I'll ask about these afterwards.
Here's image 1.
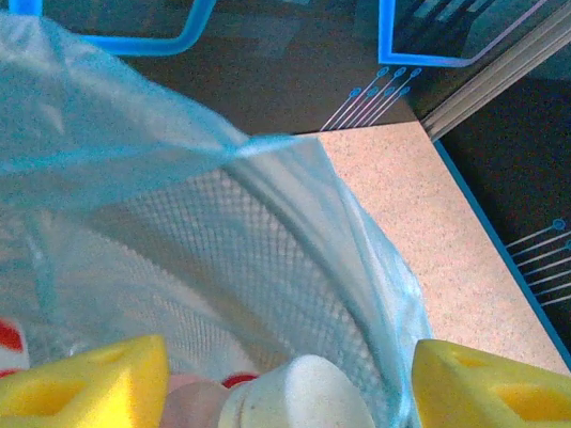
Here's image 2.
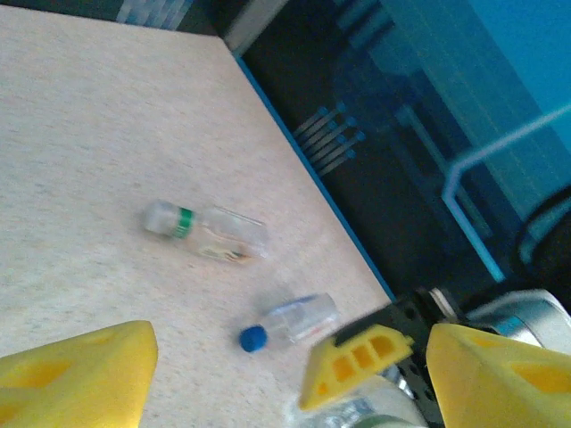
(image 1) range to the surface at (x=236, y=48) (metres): 0.364
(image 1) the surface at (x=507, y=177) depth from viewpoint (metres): 0.709
